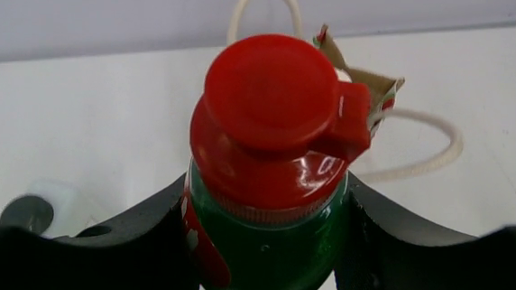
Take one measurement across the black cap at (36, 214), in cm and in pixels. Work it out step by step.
Real span ≈ 3.8 cm
Endpoints: (5, 207), (53, 218)
Span in pixels = √((53 − 5)² + (218 − 207)²) = 49 px
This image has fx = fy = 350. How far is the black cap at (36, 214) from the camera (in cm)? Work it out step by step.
Distance = focal length × real span / span in pixels = 350 × 3.8 / 49 = 27.1 cm
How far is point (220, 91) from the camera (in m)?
0.071
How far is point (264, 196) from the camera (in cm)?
7.0
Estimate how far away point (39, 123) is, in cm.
52.1
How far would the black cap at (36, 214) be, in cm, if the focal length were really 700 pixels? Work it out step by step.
Distance = focal length × real span / span in pixels = 700 × 3.8 / 49 = 54.3 cm
